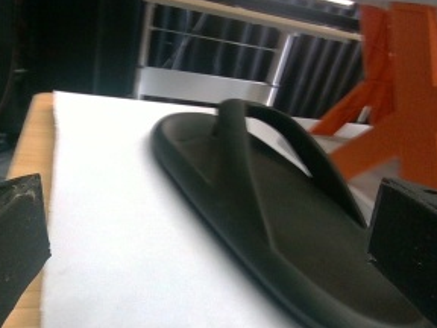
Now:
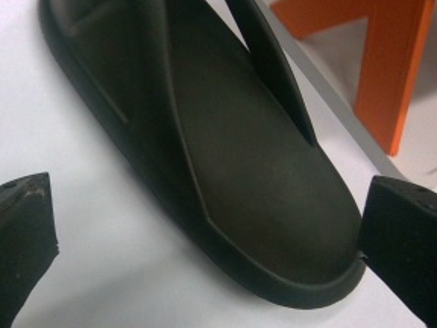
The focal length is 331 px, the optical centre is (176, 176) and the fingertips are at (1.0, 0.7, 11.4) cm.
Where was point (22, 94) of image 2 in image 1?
[130, 177]
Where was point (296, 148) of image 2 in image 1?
[352, 232]
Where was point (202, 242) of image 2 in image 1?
[266, 270]
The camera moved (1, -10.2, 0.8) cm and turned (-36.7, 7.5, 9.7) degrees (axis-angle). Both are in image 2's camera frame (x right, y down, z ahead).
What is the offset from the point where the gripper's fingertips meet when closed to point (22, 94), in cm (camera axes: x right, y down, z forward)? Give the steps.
Match in image 1: (130, 177)
Lens distortion: small
With the camera's turn undone = (130, 177) rotated by (36.7, -7.5, -9.7) degrees = (46, -57)
Disparity in y = -57 − 94 = -151 px
Pixels from centre = -57 − 176 = -233 px
Depth = (focal length × move down − pixels from centre × move ahead) ÷ disparity = (331 × (-10.2) − (-233) × 0.8) ÷ (-151) = (-3376.2 − (-186.4)) ÷ (-151) = -3189.8 ÷ (-151) = 21.1 cm
Right of the camera = (x − centre x) × depth ÷ focal length = (22 − 176) × 21.1 ÷ 331 = -9.8 cm
Down from the camera = (y − centre y) × depth ÷ focal length = (94 − 176) × 21.1 ÷ 331 = -5.2 cm
From the fingertips = (right, down, depth) − fingertips = (-9.8, -5.2, 21.1) − (1.0, 0.7, 11.4) = (-10.8, -5.9, 9.7) cm
Between the fingers? no
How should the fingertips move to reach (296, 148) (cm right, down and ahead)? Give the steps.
Match in image 1: (352, 232)
Lens distortion: small
With the camera's turn undone = (352, 232) rotated by (36.7, -7.5, -9.7) degrees = (306, -20)
Disparity in y = -20 − 148 = -168 px
Pixels from centre = -20 − 176 = -196 px
Depth = (focal length × move down − pixels from centre × move ahead) ÷ disparity = (331 × (-10.2) − (-196) × 0.8) ÷ (-168) = (-3376.2 − (-156.8)) ÷ (-168) = -3219.4 ÷ (-168) = 19.2 cm
Right of the camera = (x − centre x) × depth ÷ focal length = (296 − 176) × 19.2 ÷ 331 = 7.0 cm
Down from the camera = (y − centre y) × depth ÷ focal length = (148 − 176) × 19.2 ÷ 331 = -1.6 cm
From the fingertips = (right, down, depth) − fingertips = (7.0, -1.6, 19.2) − (1.0, 0.7, 11.4) = (6.0, -2.3, 7.8) cm
Between the fingers? no
